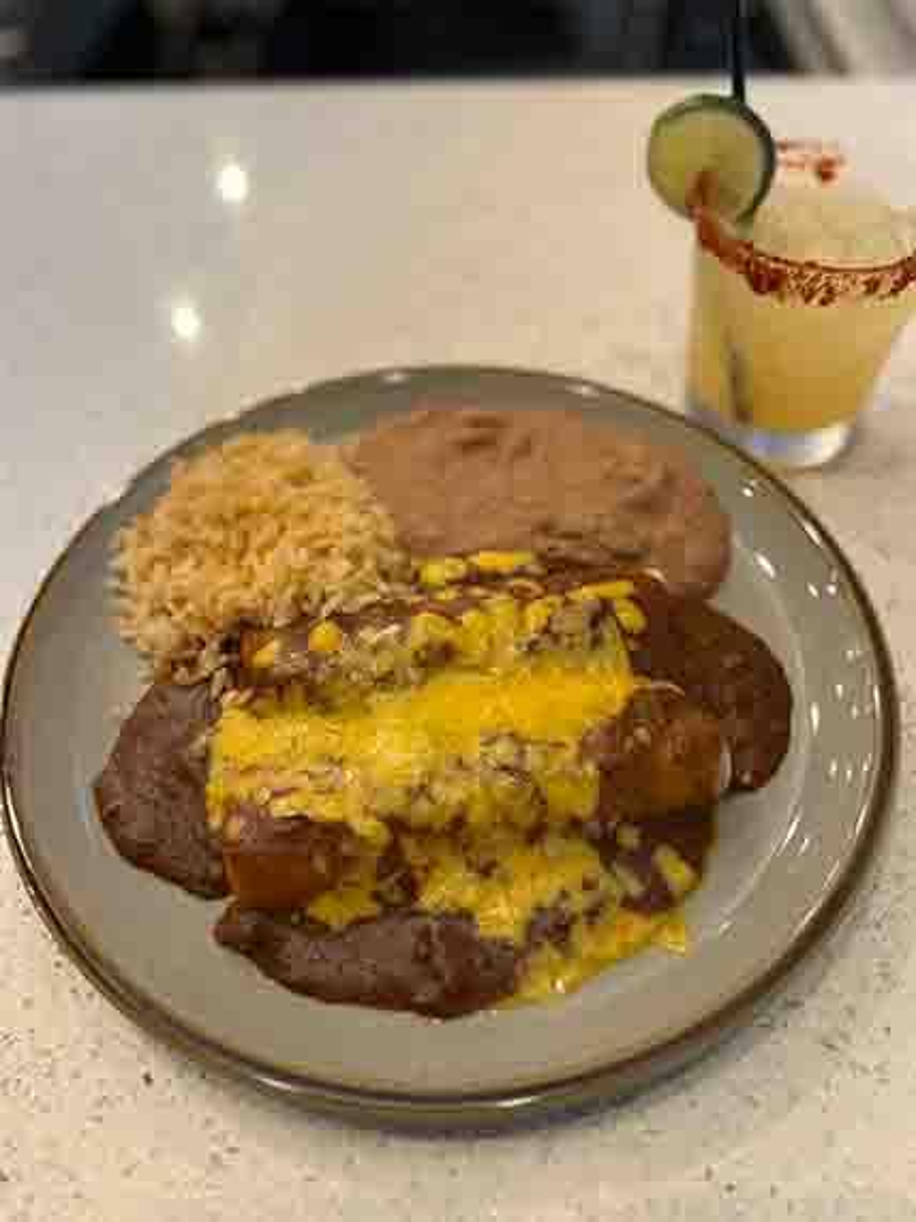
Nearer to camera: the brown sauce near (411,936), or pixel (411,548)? brown sauce near (411,936)
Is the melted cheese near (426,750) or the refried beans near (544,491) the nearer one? melted cheese
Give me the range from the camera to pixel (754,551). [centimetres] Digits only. 63.7
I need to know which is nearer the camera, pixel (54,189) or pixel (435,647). pixel (435,647)
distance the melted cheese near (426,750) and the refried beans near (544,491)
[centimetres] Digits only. 15.2
